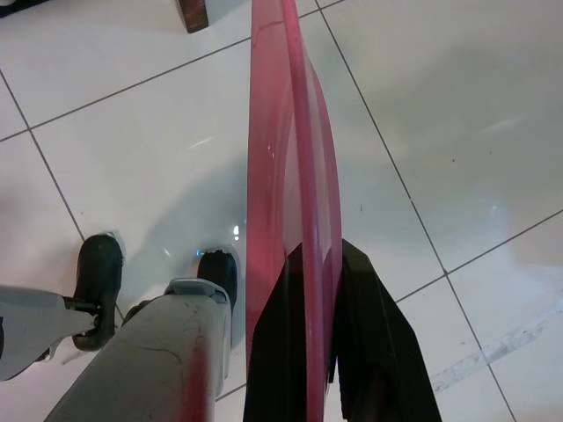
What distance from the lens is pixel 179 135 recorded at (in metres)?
0.63

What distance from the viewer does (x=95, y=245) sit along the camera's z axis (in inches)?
23.63

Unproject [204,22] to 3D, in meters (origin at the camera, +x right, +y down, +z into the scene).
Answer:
(-0.138, -0.326, 0.619)

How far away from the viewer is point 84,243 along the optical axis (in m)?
0.61

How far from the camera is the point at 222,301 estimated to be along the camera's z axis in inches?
13.70

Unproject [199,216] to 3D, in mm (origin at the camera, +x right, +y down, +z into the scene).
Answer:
(-149, 18, 633)

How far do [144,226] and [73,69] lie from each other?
11.93 inches

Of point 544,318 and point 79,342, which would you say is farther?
point 544,318

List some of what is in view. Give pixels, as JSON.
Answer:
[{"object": "red plate", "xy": [290, 176]}]

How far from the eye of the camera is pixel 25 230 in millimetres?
605

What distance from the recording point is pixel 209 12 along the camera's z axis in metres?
0.64

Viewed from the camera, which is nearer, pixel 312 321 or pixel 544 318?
pixel 312 321

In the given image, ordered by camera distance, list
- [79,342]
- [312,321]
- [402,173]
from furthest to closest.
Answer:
[402,173], [79,342], [312,321]

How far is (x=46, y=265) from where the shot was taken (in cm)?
61.0

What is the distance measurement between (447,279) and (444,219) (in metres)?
0.12

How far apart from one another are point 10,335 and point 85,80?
0.45 m

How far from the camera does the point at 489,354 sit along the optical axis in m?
0.68

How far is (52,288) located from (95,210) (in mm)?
156
